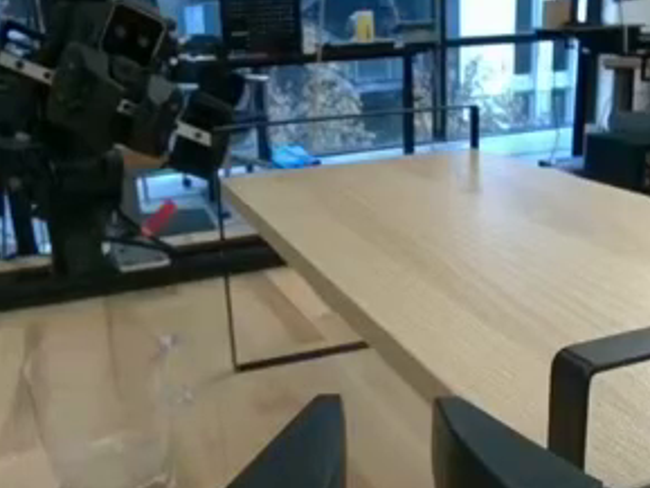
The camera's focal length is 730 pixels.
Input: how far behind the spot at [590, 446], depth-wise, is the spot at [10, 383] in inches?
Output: 15.3 inches.
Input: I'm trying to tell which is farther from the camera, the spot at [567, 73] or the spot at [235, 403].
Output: The spot at [567, 73].
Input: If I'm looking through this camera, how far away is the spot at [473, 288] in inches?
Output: 10.6 inches.
